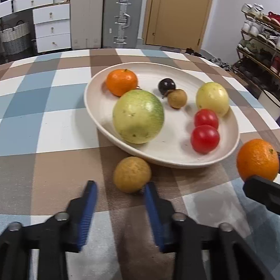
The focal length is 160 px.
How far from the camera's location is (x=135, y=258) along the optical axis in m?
0.113

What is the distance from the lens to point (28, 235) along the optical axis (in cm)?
5.7

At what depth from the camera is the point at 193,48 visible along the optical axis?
7.653ft

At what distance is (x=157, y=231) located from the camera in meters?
0.075

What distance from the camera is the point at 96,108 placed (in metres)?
0.210

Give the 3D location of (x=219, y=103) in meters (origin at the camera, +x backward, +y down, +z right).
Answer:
(-0.212, -0.053, 0.116)

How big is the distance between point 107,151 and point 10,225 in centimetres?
13.5

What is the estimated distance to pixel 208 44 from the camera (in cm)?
224.3

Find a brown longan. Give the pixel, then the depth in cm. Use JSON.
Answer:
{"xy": [132, 174], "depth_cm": 13.5}

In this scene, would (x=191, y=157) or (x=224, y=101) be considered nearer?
(x=191, y=157)

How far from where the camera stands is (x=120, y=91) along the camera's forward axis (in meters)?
0.232

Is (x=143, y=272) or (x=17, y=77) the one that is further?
(x=17, y=77)

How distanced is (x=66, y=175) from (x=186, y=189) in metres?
0.127

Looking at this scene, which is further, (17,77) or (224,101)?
(17,77)

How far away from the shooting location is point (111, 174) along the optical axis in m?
0.164

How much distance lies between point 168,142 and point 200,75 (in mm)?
277

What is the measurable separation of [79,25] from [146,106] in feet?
5.797

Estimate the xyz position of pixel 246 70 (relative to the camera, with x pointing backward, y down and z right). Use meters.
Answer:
(-1.456, -0.792, 1.260)
